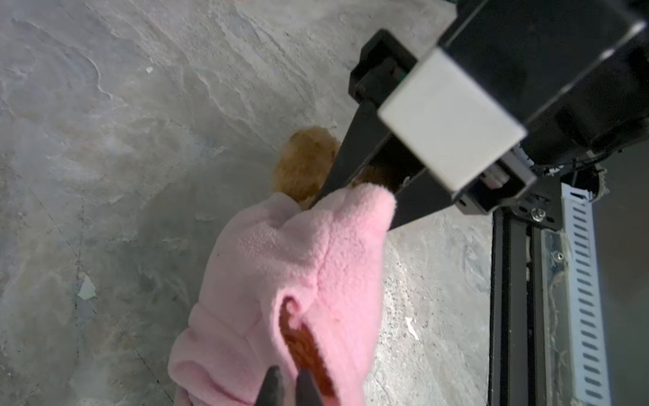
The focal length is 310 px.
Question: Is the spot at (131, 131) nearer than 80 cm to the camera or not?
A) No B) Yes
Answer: B

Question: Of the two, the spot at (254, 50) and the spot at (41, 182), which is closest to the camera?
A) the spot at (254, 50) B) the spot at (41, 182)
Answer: B

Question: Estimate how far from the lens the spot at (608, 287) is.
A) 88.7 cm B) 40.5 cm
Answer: B

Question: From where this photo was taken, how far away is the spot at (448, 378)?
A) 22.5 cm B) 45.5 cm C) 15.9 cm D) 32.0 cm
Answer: D

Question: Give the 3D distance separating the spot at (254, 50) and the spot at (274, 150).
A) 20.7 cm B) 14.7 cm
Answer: B

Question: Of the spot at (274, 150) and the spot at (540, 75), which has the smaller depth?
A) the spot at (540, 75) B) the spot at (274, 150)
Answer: A

